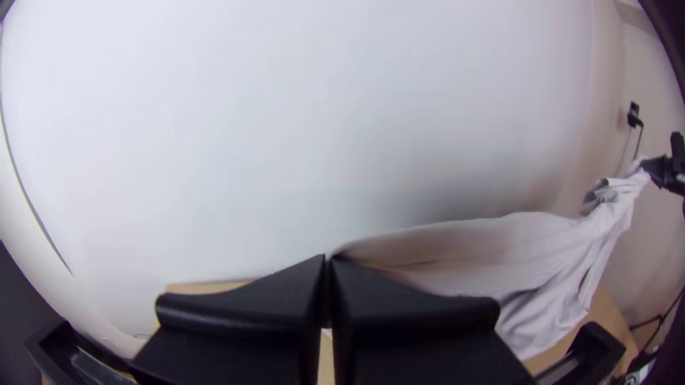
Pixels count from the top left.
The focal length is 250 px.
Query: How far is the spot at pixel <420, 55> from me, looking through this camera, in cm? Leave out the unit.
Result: 34.7
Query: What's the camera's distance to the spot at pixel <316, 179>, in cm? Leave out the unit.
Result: 43.6
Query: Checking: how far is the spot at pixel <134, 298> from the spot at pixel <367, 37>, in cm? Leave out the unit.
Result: 84.7
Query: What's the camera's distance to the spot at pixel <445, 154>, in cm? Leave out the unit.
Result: 47.1
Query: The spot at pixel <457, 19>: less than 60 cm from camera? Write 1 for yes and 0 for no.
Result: 1
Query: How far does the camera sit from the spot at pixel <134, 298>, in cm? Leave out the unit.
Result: 50.7
